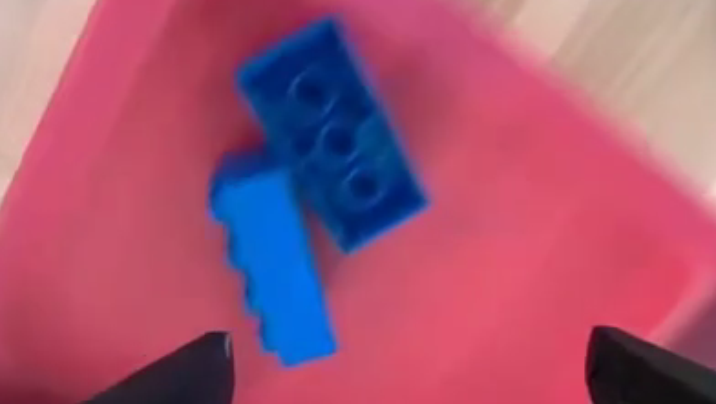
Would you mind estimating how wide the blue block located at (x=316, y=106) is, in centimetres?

3.1cm

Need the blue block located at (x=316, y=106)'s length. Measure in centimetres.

6.2cm

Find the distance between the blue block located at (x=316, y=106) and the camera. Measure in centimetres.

16.5cm

